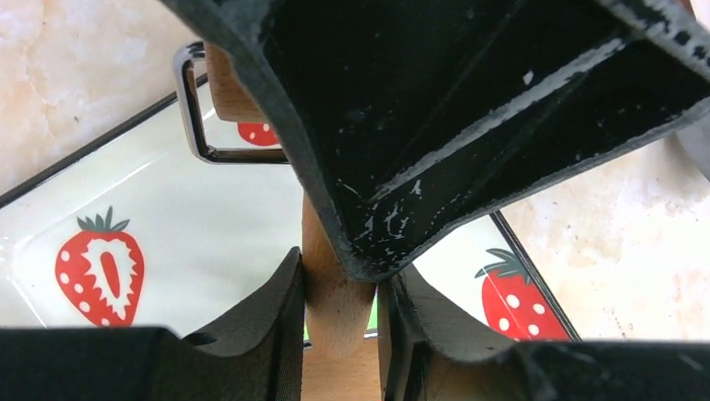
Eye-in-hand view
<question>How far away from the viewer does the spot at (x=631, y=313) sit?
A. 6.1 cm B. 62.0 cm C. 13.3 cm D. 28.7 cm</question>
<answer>D</answer>
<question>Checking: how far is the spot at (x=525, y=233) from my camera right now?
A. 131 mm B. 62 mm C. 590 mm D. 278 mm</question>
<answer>D</answer>
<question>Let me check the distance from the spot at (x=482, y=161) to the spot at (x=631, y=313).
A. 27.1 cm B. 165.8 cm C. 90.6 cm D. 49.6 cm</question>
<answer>A</answer>
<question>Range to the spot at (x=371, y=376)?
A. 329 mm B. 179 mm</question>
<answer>B</answer>
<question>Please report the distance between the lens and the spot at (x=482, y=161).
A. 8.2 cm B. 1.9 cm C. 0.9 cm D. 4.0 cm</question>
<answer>A</answer>
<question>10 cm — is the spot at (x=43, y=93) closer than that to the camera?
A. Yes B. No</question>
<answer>B</answer>
